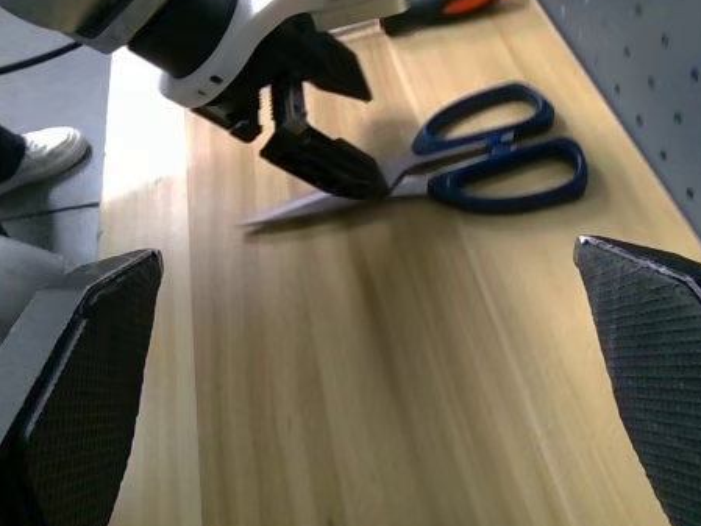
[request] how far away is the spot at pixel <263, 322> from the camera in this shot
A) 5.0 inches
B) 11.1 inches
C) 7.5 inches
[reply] B) 11.1 inches
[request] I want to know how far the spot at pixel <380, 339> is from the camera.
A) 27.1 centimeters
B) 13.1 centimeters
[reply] A) 27.1 centimeters
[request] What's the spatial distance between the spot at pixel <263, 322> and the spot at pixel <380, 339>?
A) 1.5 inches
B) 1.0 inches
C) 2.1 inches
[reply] C) 2.1 inches
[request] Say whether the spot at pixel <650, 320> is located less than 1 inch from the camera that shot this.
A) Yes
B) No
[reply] B) No
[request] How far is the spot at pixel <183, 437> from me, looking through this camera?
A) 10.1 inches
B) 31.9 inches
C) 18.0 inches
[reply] A) 10.1 inches
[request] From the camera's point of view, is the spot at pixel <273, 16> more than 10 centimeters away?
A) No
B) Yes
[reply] B) Yes
